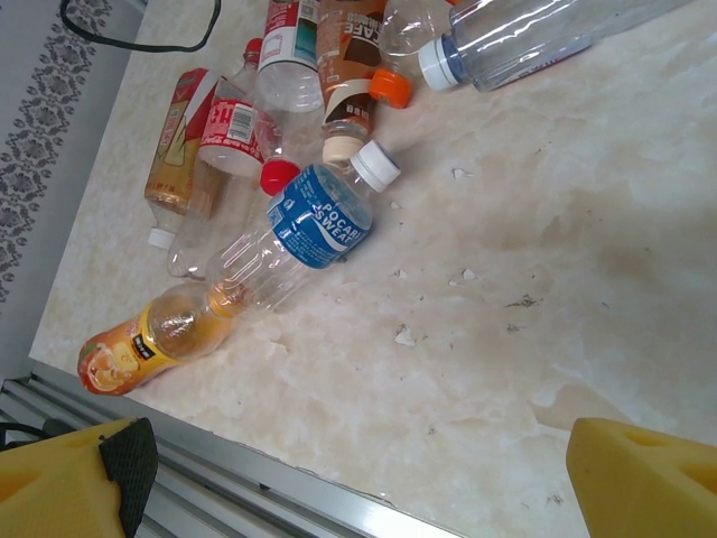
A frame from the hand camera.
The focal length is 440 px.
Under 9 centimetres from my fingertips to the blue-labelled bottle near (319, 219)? No.
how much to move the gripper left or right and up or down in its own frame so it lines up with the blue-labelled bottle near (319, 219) 2.5 centimetres to the left, then 2.0 centimetres down.
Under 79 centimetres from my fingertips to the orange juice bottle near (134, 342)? Yes.
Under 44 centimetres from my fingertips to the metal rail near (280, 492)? Yes.
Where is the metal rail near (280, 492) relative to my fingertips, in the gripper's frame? 5.6 centimetres to the left, then 20.6 centimetres down, then 14.7 centimetres forward.
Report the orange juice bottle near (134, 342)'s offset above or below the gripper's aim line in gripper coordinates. 14.1 centimetres down.
